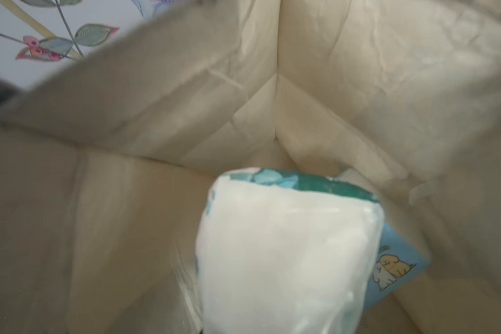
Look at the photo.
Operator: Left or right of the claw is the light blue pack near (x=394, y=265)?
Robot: My answer: right.
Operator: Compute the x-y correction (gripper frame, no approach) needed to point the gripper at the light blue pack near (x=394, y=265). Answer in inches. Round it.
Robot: The gripper should go 4 in to the right and 3 in down.
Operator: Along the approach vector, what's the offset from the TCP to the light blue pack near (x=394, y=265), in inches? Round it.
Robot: That'd be 3 in.
